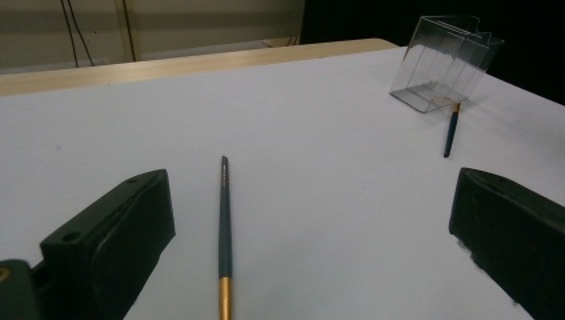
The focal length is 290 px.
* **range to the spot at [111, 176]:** 212 millimetres.
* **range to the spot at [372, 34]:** 1198 millimetres.
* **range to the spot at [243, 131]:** 281 millimetres.
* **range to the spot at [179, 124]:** 273 millimetres.
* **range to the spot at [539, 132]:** 382 millimetres.
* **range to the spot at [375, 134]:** 315 millimetres.
